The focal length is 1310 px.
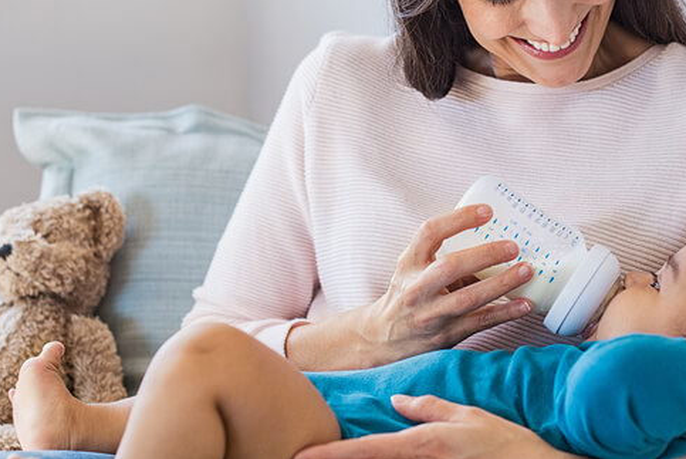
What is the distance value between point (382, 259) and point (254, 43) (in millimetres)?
1635

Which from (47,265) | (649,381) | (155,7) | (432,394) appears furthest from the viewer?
(155,7)

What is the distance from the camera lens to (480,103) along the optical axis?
1395 millimetres

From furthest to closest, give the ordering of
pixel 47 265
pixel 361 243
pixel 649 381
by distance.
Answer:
pixel 47 265, pixel 361 243, pixel 649 381

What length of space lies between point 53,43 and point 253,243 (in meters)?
1.49

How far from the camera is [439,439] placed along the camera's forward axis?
3.43ft

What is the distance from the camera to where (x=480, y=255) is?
45.4 inches

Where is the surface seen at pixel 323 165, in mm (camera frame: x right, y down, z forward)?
(-21, -68, 1402)

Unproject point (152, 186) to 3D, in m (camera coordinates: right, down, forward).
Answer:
(-0.26, -0.06, 1.81)

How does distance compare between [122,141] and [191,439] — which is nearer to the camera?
[191,439]

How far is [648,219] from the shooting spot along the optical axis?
1.29m

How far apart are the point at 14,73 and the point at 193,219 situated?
1.10 meters

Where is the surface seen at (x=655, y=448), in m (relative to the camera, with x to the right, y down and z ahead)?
(0.25, 0.17, 1.04)

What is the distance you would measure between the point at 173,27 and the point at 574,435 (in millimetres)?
2003

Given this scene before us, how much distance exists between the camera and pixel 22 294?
1.68 metres

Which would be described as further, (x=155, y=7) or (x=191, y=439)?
(x=155, y=7)

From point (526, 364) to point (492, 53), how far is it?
1.38 feet

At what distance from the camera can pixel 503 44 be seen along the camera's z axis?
1.35m

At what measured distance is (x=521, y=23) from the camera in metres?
1.29

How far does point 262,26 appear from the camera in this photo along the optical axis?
2853 mm

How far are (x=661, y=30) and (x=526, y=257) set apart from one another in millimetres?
374

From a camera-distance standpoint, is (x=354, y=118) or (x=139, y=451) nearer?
(x=139, y=451)

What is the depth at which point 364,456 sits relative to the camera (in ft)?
3.42
